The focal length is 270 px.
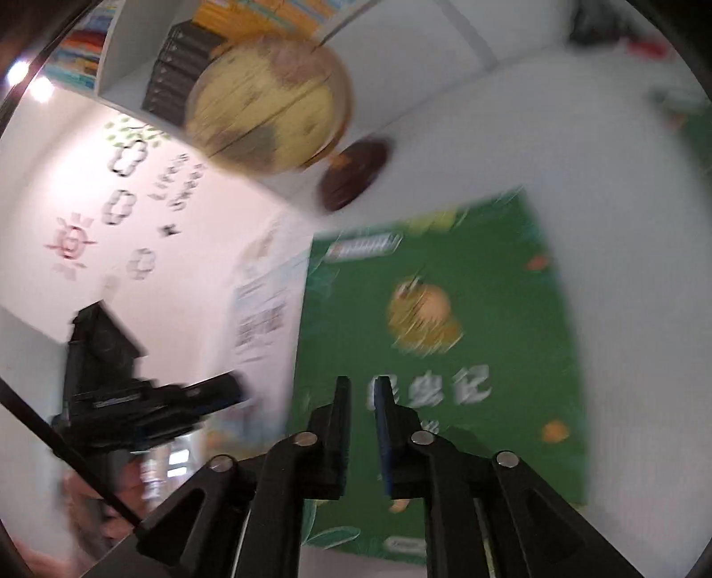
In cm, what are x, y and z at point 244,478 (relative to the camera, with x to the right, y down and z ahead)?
(-3.4, 4.9, 6.6)

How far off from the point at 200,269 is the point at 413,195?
4.876ft

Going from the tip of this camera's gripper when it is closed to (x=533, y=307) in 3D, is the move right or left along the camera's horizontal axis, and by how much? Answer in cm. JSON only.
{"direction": "right", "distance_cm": 9.2}

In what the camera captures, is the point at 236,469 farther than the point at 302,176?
No

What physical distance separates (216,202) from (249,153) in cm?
158.5

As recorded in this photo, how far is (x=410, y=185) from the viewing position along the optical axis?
249 mm

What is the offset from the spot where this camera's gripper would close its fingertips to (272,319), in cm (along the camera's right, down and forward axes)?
(-7.5, -3.2, 9.7)

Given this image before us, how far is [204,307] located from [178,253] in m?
0.35

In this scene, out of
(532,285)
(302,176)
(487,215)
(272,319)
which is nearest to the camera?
(532,285)

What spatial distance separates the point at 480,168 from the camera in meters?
0.19

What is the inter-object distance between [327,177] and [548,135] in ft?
0.97

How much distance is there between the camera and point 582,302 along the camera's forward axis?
4.28 inches

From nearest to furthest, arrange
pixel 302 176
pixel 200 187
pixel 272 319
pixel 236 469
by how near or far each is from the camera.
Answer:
pixel 236 469
pixel 272 319
pixel 302 176
pixel 200 187

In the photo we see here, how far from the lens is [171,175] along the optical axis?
1266 millimetres

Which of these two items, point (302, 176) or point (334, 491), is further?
point (302, 176)

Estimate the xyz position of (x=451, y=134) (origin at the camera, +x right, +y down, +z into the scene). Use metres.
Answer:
(0.098, -0.191, 0.234)

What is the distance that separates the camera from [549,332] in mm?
115

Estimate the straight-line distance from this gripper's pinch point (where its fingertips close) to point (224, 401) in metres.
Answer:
0.11

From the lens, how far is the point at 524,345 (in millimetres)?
120

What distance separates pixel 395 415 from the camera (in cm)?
9.1

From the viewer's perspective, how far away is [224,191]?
5.029 feet

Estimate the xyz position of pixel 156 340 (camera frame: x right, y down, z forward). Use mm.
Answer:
(-1049, 138, 1140)

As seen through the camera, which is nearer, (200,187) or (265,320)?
(265,320)

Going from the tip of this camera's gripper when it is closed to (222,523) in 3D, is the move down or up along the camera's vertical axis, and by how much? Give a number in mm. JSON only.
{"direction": "down", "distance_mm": 18}

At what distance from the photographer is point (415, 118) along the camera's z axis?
301mm

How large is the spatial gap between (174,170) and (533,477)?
1.99 metres

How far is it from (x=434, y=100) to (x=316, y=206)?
9.50 inches
